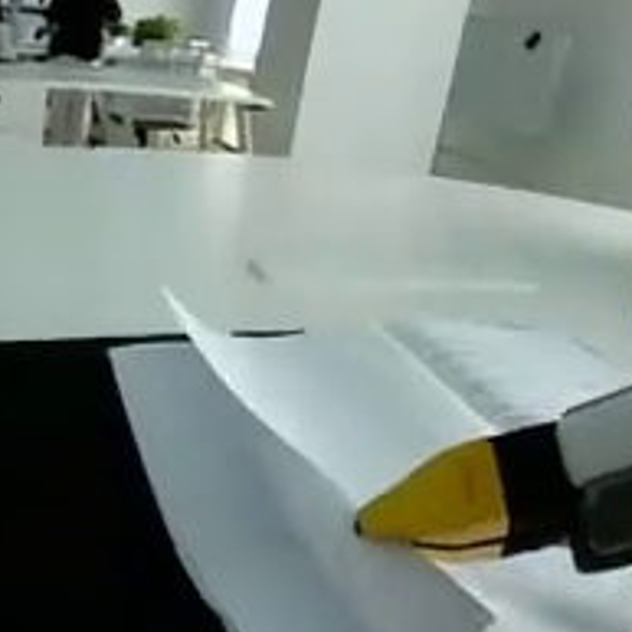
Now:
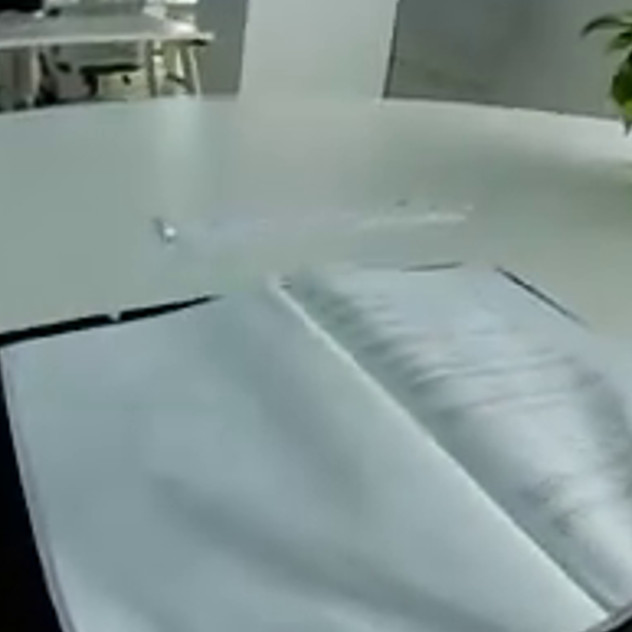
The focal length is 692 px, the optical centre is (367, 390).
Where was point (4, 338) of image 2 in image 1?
[115, 341]
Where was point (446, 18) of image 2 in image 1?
[494, 107]
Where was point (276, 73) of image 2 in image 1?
[325, 147]
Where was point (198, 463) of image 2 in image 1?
[321, 468]
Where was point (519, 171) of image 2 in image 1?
[576, 254]
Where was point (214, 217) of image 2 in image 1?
[303, 263]
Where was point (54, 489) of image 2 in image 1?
[180, 477]
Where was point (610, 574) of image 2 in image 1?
out of view
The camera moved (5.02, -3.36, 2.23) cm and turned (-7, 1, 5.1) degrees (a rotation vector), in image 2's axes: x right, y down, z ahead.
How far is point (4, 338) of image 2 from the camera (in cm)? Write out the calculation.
In image 1: (115, 341)
Lens distortion: too large to triangulate
Depth ≈ 37.4 cm
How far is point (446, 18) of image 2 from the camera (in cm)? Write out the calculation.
In image 1: (494, 107)
Lens distortion: too large to triangulate
Depth ≈ 324.2 cm
